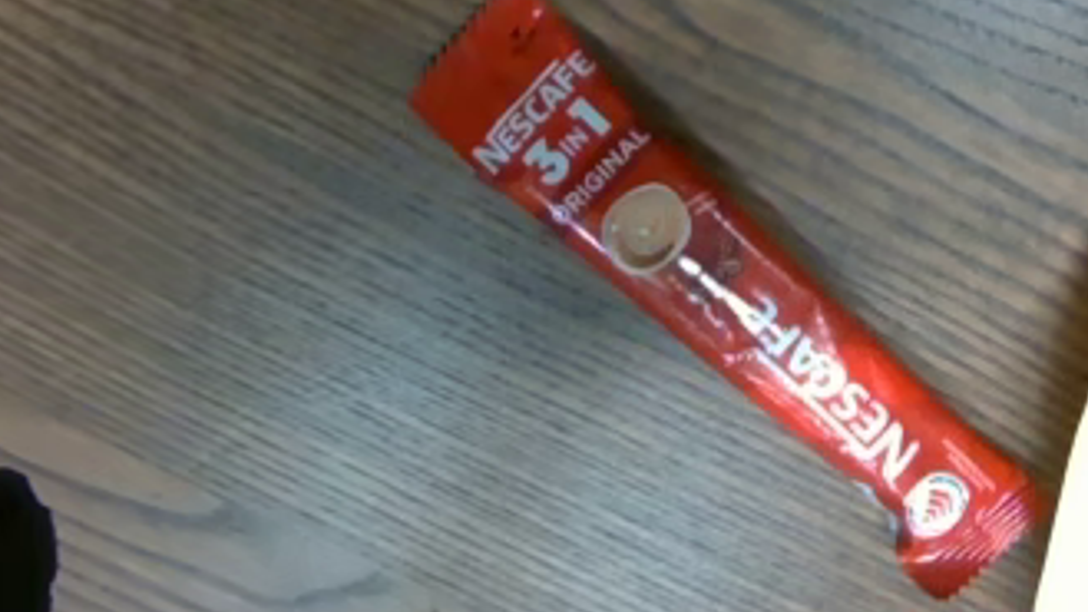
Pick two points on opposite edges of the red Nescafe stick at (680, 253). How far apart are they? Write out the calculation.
True size ~ 15.5 cm
Opposite edges: (457, 33), (989, 558)
Size in pixels = sqrt((989 - 457)**2 + (558 - 33)**2) = 747 px
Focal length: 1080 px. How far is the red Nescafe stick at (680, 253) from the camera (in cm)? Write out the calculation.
Distance from the camera = focal length * true size / size in pixels = 1080 * 15.5 / 747 = 22.4 cm
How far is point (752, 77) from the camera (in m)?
0.212
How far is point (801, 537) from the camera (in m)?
0.240
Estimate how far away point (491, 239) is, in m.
0.227
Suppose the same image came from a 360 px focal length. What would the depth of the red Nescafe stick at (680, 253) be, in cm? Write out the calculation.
Distance from the camera = focal length * true size / size in pixels = 360 * 15.5 / 747 = 7.5 cm
